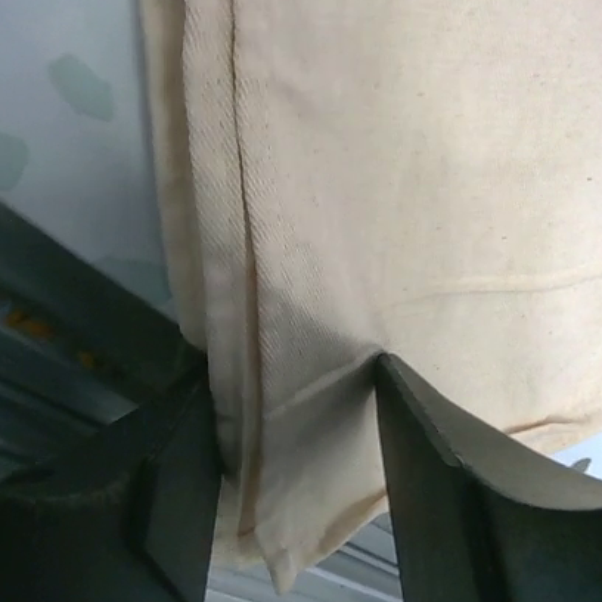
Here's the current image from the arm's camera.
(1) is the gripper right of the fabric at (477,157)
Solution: no
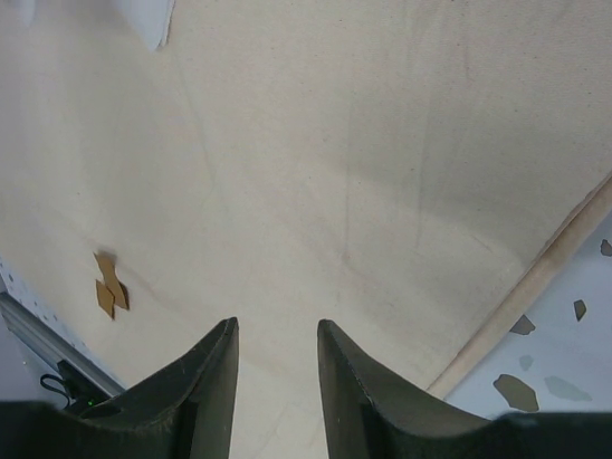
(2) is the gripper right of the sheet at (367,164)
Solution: no
